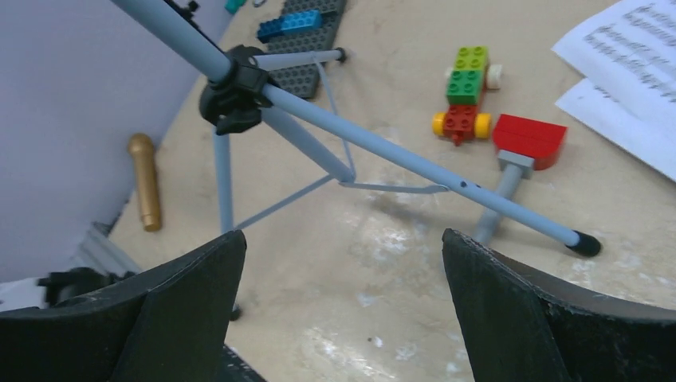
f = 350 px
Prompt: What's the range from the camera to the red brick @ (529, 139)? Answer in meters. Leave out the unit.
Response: 0.333

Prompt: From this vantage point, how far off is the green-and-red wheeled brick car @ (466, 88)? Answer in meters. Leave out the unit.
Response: 0.366

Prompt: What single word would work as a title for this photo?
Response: Clutter

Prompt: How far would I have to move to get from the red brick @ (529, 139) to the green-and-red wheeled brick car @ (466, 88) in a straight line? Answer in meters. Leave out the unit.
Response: 0.084

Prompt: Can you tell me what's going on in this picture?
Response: Two dark gripper fingers reach in over a pale surface where a grey-blue stand with splayed legs sits among toy bricks, a red-headed mallet and some printed sheets.

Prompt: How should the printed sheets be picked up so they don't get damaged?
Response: Pinch them lightly by an edge and lift slowly so they don't crease or tear.

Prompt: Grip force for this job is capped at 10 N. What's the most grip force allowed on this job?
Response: The grip force is limited to 10 N.

